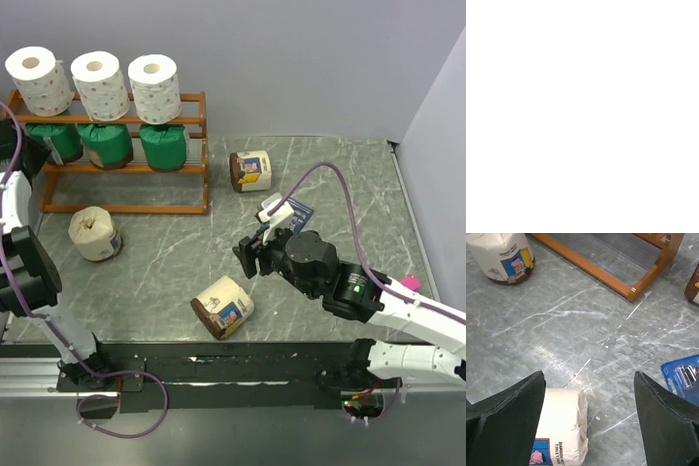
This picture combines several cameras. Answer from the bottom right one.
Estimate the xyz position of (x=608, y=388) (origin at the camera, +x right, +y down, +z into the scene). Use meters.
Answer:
(0.049, 0.074, 0.420)

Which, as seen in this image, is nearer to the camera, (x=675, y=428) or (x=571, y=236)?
(x=675, y=428)

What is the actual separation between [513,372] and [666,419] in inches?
15.96

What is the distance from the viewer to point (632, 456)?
0.370m

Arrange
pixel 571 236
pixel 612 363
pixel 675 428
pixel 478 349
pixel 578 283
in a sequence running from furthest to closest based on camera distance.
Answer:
pixel 571 236
pixel 578 283
pixel 478 349
pixel 612 363
pixel 675 428

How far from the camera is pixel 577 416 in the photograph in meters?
0.306

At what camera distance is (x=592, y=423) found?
397 millimetres

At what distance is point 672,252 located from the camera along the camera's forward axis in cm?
49.2

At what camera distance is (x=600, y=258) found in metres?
0.551

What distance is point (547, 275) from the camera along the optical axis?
1.777 feet

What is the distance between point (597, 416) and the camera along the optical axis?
0.401m

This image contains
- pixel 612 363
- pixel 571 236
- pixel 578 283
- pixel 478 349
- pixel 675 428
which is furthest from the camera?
pixel 571 236

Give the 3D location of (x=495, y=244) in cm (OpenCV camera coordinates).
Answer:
(-16.8, -20.4, 43.7)

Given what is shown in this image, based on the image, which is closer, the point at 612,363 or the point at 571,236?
the point at 612,363

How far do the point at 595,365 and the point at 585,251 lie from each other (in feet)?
1.016

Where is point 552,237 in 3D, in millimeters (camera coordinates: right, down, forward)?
(-78, -300, 593)

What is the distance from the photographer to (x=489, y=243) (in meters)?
0.438

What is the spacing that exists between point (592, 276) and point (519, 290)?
17.5 cm

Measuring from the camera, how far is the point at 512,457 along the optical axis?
9.6cm

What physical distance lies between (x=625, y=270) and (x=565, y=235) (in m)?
0.198

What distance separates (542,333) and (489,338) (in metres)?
0.114

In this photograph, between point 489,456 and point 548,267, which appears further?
point 548,267

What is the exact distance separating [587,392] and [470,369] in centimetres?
24.0
